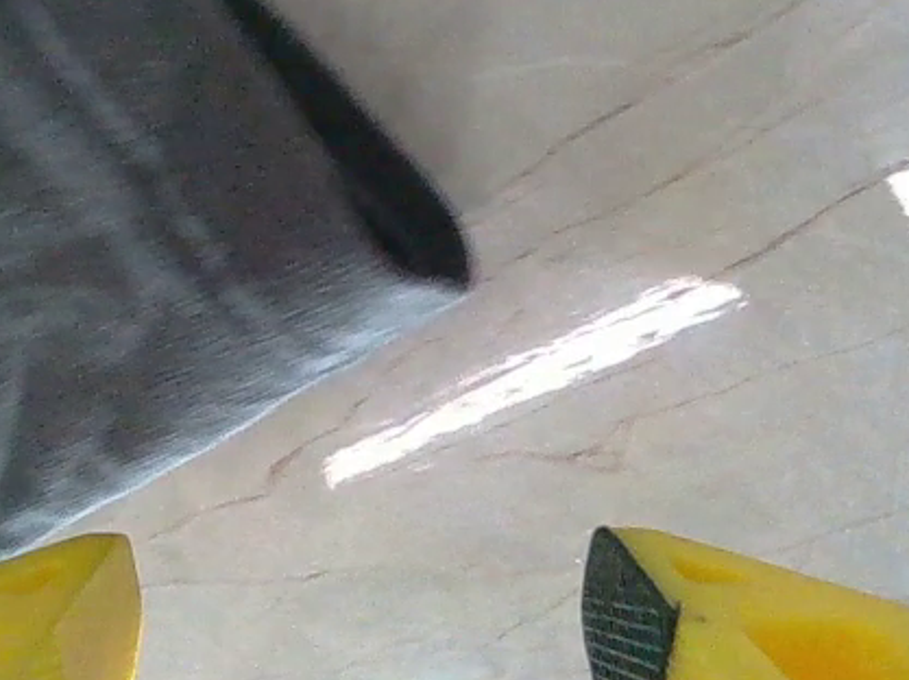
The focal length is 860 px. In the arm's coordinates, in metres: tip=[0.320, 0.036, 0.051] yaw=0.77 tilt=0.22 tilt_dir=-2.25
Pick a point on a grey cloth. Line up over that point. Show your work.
Grey cloth: pixel (11, 229)
Spot straight below the gripper: (417, 365)
Gap right in the picture ≈ -0.060 m
Gap up in the picture ≈ 0.020 m
Picture right, in the arm's axes = (cos(yaw), sin(yaw)) = (cos(0.77), sin(0.77)) = (0.718, 0.696)
Picture up, in the arm's axes = (-sin(yaw), cos(yaw)) = (-0.696, 0.718)
Move = gap right × picture right + gap up × picture up = -0.060 × (0.718, 0.696) + 0.020 × (-0.696, 0.718) = (-0.057, -0.027) m
New position = tip + move = (0.320, 0.036) + (-0.057, -0.027) = (0.263, 0.009) m
Distance to move = √((-0.057)² + (-0.027)²) = 0.063 m
Lined up before the move (within 0.02 m)? 0.063 ≥ 0.02, so no
